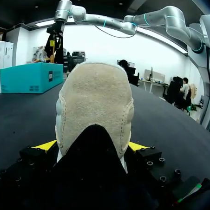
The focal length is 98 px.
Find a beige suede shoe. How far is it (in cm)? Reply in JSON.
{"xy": [94, 107], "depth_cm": 6.9}
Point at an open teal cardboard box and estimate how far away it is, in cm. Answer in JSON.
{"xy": [31, 77], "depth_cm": 36.5}
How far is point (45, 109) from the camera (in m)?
0.26
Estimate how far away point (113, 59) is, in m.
2.85
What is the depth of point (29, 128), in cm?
16.6
